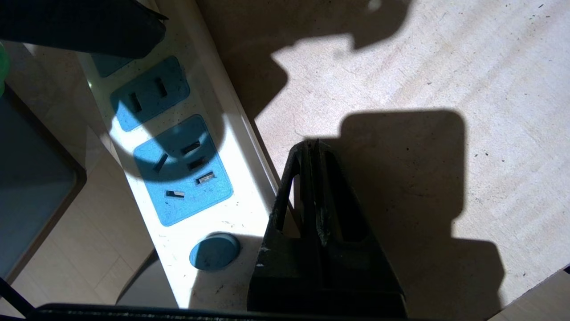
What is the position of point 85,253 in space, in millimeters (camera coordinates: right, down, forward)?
(-740, 341, 1058)

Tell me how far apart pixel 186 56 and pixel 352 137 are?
81mm

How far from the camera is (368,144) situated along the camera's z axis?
13.0cm

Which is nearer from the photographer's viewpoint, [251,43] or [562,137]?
[562,137]

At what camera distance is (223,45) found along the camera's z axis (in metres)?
0.146

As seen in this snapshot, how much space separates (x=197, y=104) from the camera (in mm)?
118

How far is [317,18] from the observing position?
13.1cm

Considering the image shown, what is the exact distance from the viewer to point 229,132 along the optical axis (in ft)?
0.380

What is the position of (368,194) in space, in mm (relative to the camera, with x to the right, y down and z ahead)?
(39, 15, 133)

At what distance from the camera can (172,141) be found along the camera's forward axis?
117 mm

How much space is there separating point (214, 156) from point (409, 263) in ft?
0.320

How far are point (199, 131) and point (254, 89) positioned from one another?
1.61 inches

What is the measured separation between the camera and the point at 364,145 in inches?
5.16

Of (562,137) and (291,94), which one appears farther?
(291,94)

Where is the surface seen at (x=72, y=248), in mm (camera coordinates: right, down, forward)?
(-795, 326, 1068)

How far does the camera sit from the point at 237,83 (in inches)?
5.73

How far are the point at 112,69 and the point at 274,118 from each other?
0.239 feet

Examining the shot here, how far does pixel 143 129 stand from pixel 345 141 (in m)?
0.088

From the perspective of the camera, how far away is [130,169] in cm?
12.2

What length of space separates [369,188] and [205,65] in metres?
0.091
